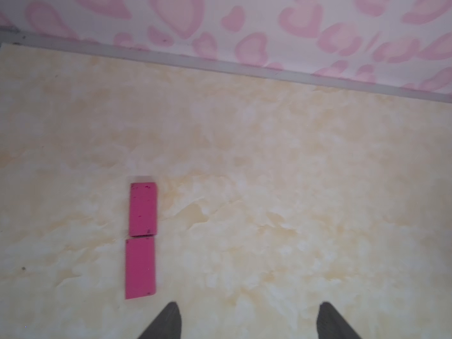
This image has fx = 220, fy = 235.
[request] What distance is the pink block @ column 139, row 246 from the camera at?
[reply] 24.6 centimeters
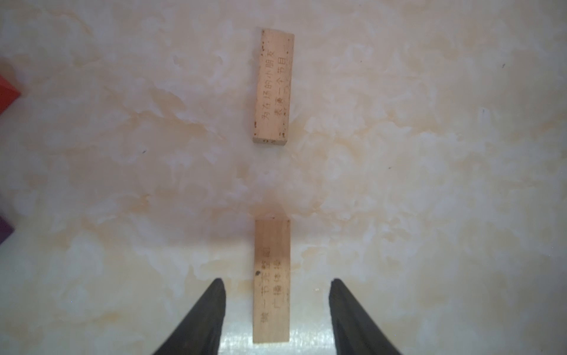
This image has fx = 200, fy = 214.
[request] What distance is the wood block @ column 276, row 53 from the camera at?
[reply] 14.5 centimeters
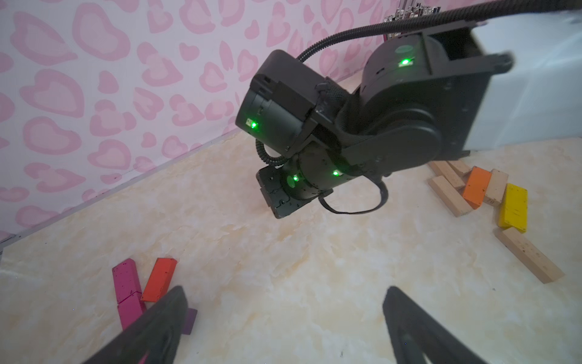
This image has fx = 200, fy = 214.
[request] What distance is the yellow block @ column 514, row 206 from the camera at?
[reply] 34.3 centimeters
